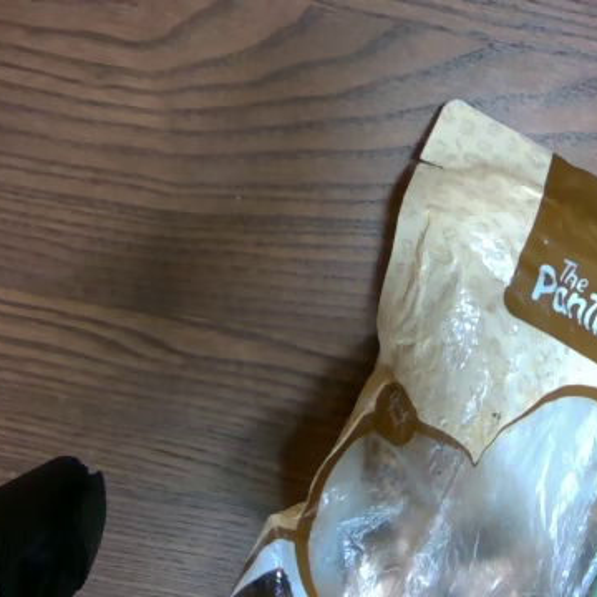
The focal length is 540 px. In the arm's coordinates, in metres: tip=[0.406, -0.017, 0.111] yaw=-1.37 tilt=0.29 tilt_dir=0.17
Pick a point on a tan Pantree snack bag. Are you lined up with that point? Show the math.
Tan Pantree snack bag: pixel (561, 292)
Spot straight below the gripper: (347, 337)
Gap right in the picture ≈ 0.072 m
Gap up in the picture ≈ 0.022 m
Picture right, in the arm's axes = (cos(yaw), sin(yaw)) = (cos(-1.37), sin(-1.37)) = (0.199, -0.980)
Picture up, in the arm's axes = (-sin(yaw), cos(yaw)) = (0.980, 0.199)
Move = gap right · picture right + gap up · picture up = 0.072 · (0.199, -0.980) + 0.022 · (0.980, 0.199) = (0.036, -0.066) m
Goal = tip + move = (0.406, -0.017) + (0.036, -0.066) = (0.442, -0.083) m
Length of the move = √(0.036² + (-0.066)²) = 0.075 m
Lined up (within 0.02 m)? 0.075 ≥ 0.02, so no
